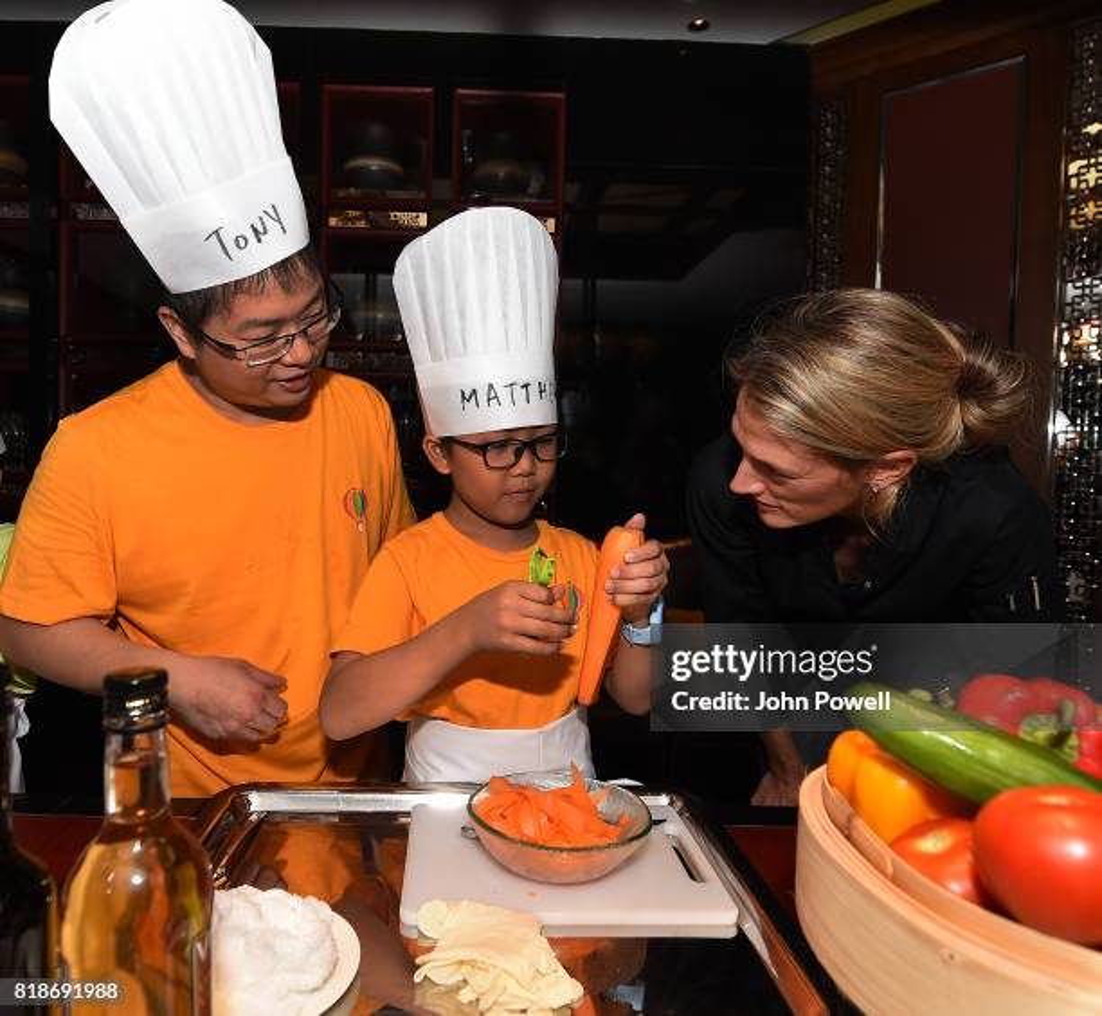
Can you tell me whether the glass bowl of carrots or the bottle with amber liquid at column 141, row 872 is the bigger object? Tell me briefly. I'd go with the bottle with amber liquid.
Would you mind estimating how wide the green zucchini is? Tell me briefly. Around 0.06m, I'd say.
Work out how long the white chef hat at column 481, row 321 is. Tell me briefly. It's about 0.32m long.
Given the glass bowl of carrots and the green zucchini, return the one farther from the camera. Tell me briefly. The glass bowl of carrots is the farther one.
the bottle with amber liquid at column 141, row 872 vs the white chef hat at column 481, row 321, which is further away
Tell me briefly. the white chef hat
